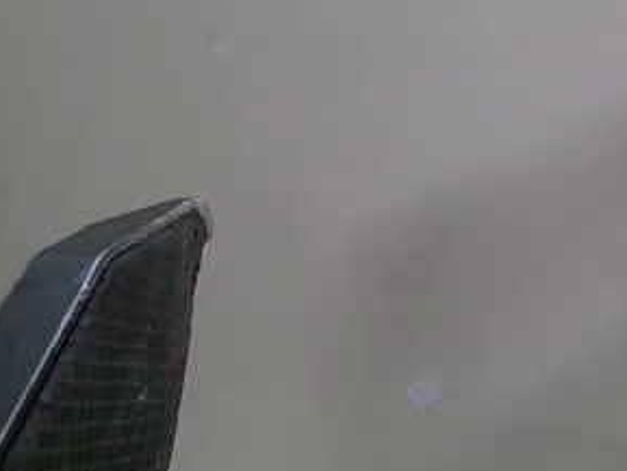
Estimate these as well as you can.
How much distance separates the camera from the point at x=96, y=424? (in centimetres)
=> roughly 7.3 cm
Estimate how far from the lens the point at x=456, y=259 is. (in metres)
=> roughly 0.148 m
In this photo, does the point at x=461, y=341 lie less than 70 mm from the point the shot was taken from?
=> no
